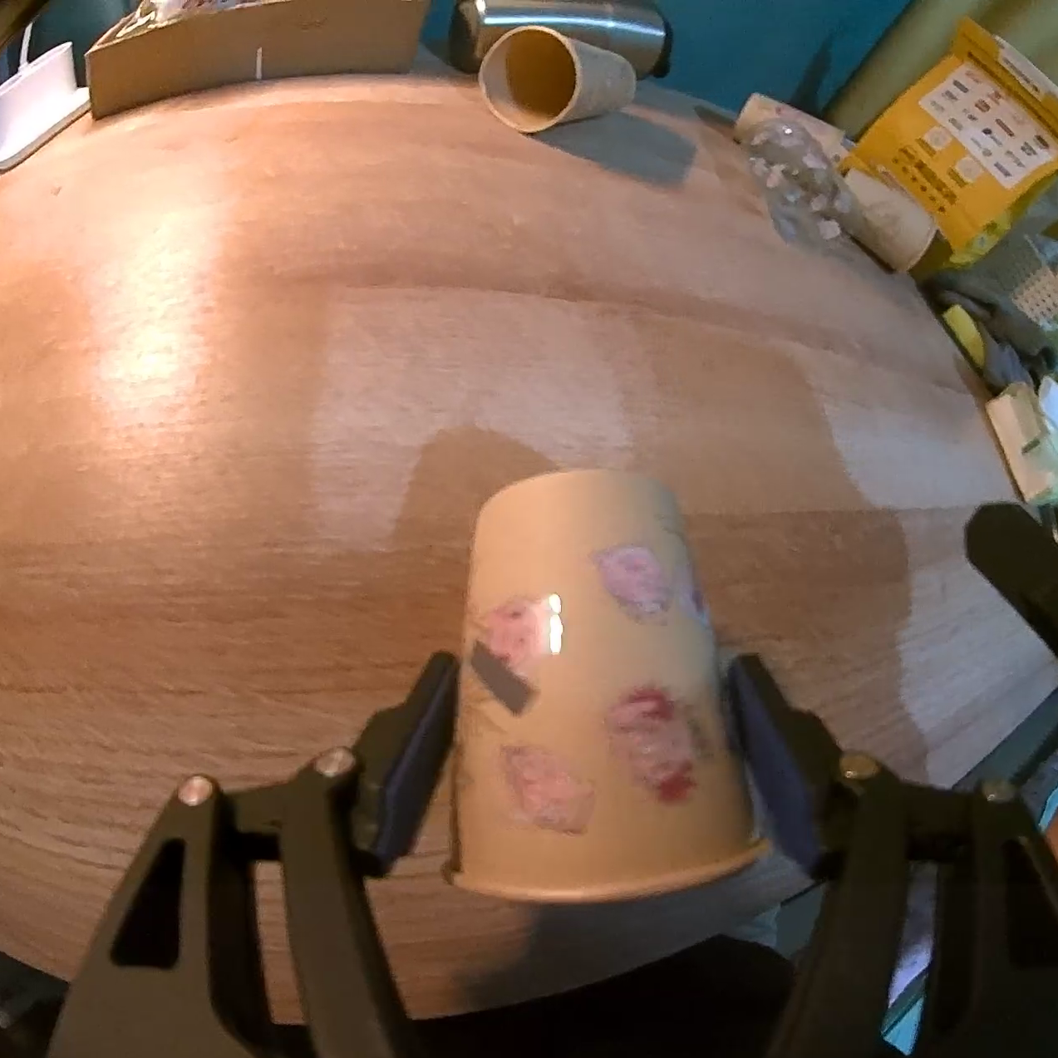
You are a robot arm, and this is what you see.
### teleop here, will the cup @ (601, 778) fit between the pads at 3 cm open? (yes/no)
no

